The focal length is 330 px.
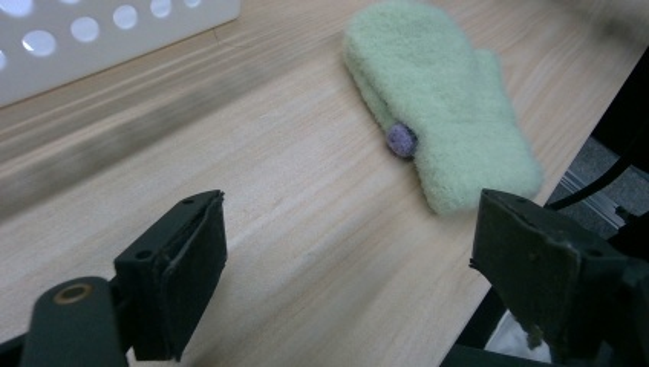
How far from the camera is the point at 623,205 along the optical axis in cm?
101.1

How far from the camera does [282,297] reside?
112mm

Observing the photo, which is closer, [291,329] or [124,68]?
[291,329]

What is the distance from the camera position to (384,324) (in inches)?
4.56

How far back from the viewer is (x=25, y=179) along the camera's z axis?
0.110 m

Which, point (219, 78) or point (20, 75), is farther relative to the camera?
point (219, 78)

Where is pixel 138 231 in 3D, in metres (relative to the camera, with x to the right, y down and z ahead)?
(-0.062, 0.016, 0.111)

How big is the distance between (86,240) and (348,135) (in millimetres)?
108

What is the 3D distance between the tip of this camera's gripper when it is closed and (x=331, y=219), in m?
0.020

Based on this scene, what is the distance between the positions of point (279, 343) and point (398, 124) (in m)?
0.100

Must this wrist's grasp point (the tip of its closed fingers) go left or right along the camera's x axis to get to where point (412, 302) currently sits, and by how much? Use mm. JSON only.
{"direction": "right", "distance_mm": 23}

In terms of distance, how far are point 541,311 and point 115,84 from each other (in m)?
0.163

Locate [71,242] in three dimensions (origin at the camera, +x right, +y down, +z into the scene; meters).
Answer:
(-0.080, 0.019, 0.104)

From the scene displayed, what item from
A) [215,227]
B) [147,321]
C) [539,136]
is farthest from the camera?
[539,136]

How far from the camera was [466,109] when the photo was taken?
15.1 centimetres

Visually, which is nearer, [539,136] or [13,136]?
[13,136]

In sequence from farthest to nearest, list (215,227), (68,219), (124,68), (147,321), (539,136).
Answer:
(539,136) > (124,68) > (68,219) > (215,227) > (147,321)

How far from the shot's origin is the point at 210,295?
84mm

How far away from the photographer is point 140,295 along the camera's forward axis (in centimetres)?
6.1

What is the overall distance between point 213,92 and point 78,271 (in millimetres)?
86

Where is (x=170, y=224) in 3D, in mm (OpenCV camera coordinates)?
(-34, 9, 73)

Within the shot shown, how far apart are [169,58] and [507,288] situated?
0.158 meters

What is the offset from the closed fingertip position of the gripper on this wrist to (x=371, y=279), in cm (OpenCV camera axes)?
(0.8, 2.8, 0.9)

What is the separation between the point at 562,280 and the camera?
2.48 inches

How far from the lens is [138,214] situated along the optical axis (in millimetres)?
114

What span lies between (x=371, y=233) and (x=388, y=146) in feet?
0.151

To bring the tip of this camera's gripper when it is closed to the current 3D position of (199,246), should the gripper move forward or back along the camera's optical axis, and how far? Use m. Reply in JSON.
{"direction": "back", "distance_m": 0.037}
